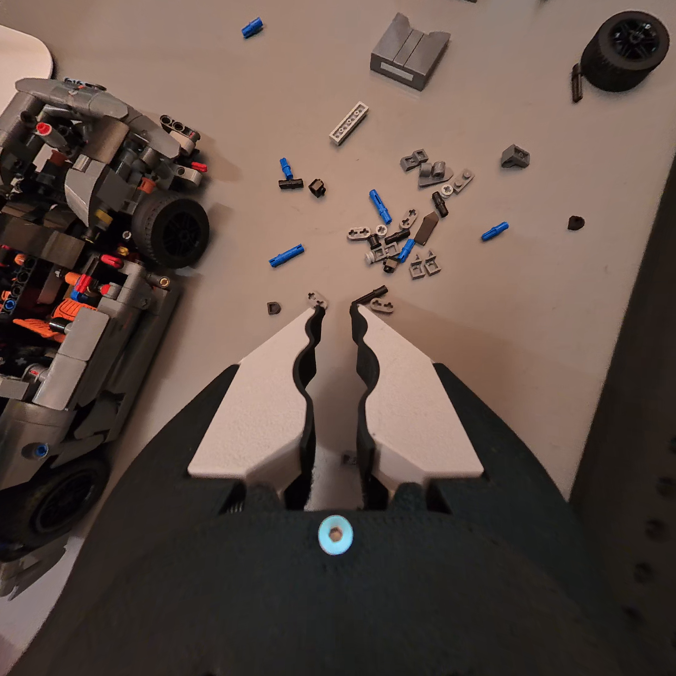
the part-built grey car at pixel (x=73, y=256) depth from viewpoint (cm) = 14.6
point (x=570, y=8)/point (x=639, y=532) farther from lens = point (x=570, y=8)
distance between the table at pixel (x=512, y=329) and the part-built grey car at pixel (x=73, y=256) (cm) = 24.8
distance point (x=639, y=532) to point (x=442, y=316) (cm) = 14.4
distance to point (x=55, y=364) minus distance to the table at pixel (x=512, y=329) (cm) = -4.3
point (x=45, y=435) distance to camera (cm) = 13.2
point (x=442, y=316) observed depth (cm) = 17.7
